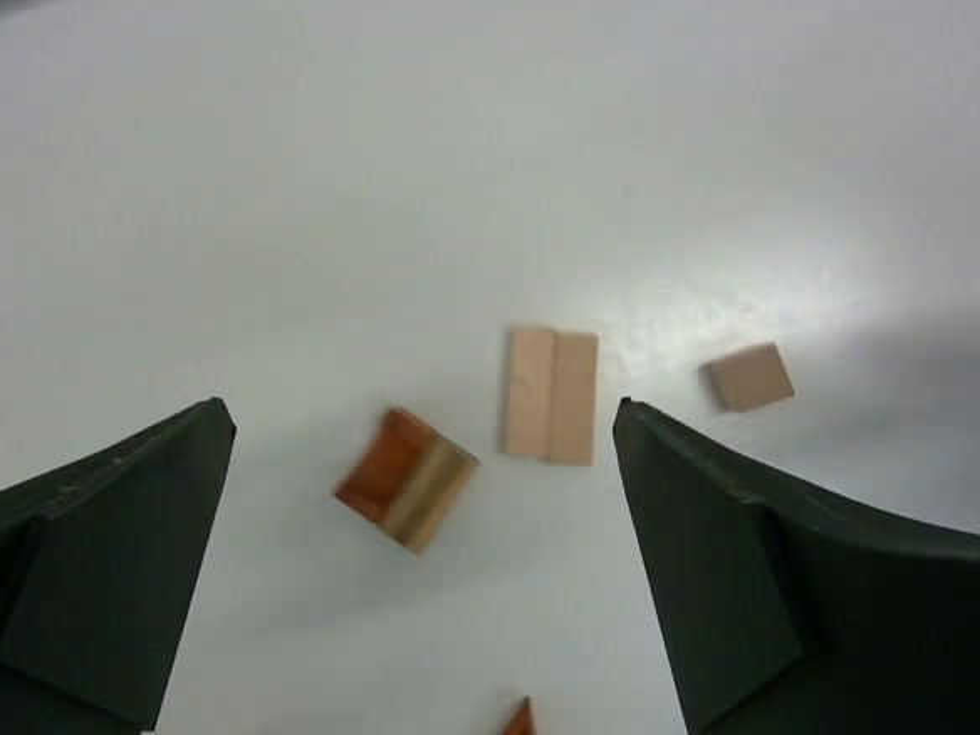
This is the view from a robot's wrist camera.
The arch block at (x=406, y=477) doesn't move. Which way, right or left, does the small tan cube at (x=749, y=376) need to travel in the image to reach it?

Left

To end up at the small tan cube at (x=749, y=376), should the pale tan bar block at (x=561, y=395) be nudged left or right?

Right

